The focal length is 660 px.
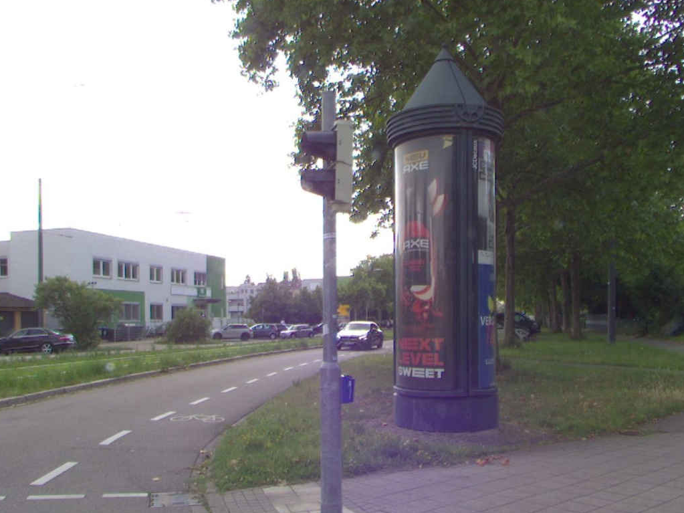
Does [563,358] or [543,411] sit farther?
[563,358]

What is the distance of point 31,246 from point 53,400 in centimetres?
4900

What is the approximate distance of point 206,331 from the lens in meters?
52.3

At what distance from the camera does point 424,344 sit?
923 centimetres

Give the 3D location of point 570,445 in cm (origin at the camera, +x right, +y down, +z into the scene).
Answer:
(309, 246, 886)

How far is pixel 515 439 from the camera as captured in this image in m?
8.95

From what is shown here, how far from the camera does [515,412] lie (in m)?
11.1

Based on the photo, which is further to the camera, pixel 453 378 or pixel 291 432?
pixel 453 378

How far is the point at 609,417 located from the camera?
35.2 feet

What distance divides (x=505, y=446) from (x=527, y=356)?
15743 mm

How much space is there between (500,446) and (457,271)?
91.9 inches

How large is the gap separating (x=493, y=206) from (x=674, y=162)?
19.2 feet

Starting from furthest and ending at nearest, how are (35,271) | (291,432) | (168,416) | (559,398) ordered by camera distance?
1. (35,271)
2. (559,398)
3. (168,416)
4. (291,432)

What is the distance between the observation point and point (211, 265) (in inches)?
3111

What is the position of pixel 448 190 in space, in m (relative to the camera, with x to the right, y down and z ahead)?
(1.46, -0.87, 9.28)

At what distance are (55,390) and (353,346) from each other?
21473mm

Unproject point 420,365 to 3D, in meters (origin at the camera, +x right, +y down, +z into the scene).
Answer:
(1.11, 1.49, 9.27)

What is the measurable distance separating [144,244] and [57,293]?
25.2 m

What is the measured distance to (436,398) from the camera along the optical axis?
29.6 feet

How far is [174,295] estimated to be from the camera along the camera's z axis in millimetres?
70125

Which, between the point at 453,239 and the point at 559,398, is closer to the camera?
the point at 453,239

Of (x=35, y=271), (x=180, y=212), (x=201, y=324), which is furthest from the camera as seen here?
(x=35, y=271)

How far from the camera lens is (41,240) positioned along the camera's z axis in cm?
5567
